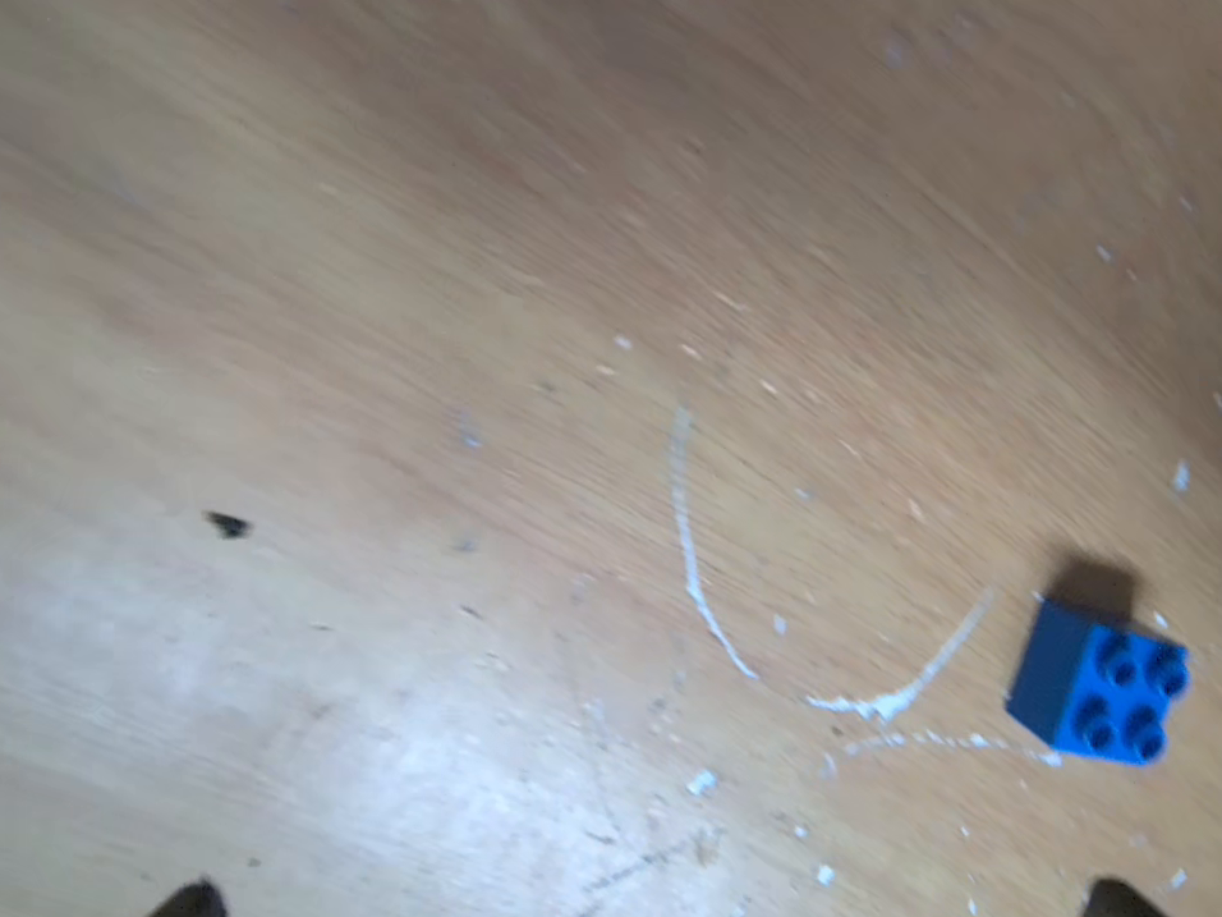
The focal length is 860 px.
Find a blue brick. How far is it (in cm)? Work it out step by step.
Pixel: (1103, 679)
Edge pixels: (1076, 753), (1120, 628)
Span in the image = √((1120 − 1076)² + (753 − 628)²) = 133 px
Physical span ≈ 3.2 cm
Depth = focal length × physical span / span in the image = 860 × 3.2 / 133 = 20.7 cm
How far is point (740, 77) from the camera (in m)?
0.185
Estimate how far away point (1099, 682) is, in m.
0.218
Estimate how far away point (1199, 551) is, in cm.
24.4
